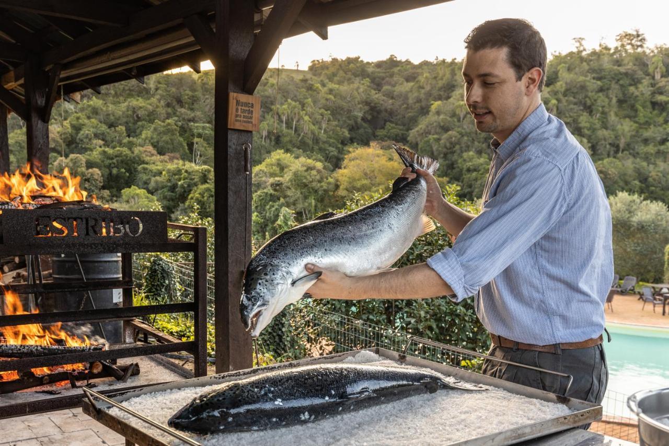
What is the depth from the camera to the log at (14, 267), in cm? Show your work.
Edges: (0, 270), (25, 262)
True size parallel to the image plane ≈ 32.3 cm
Size in pixels = √((25 - 0)² + (270 - 262)²) = 26 px
Focal length ≈ 590 px
Distance = focal length × true size / size in pixels = 590 × 32.3 / 26 = 733.0 cm
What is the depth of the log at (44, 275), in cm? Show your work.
Edges: (16, 277), (51, 275)
True size parallel to the image plane ≈ 41.3 cm
Size in pixels = √((51 - 16)² + (277 - 275)²) = 35 px
Distance = focal length × true size / size in pixels = 590 × 41.3 / 35 = 696.2 cm
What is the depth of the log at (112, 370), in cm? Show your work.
Edges: (100, 361), (122, 378)
True size parallel to the image plane ≈ 21.0 cm
Size in pixels = √((122 - 100)² + (378 - 361)²) = 28 px
Distance = focal length × true size / size in pixels = 590 × 21.0 / 28 = 442.5 cm
